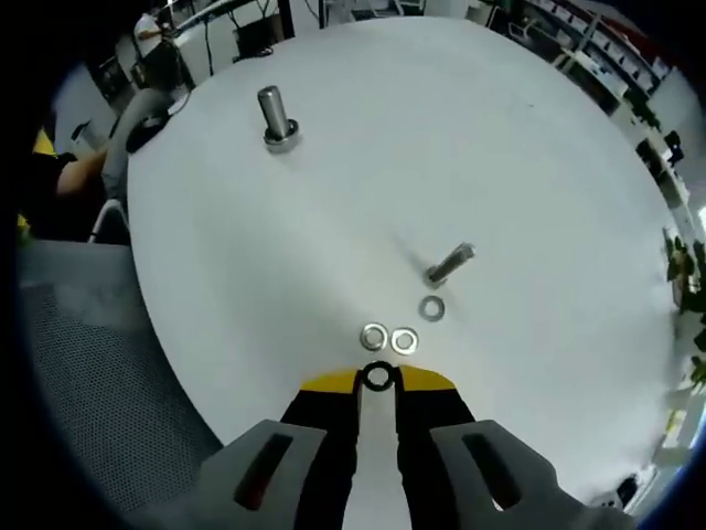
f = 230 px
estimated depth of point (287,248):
17.0cm
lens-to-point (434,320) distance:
15.7cm
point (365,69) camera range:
25.1cm
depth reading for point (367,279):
16.5cm
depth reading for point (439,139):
20.7cm
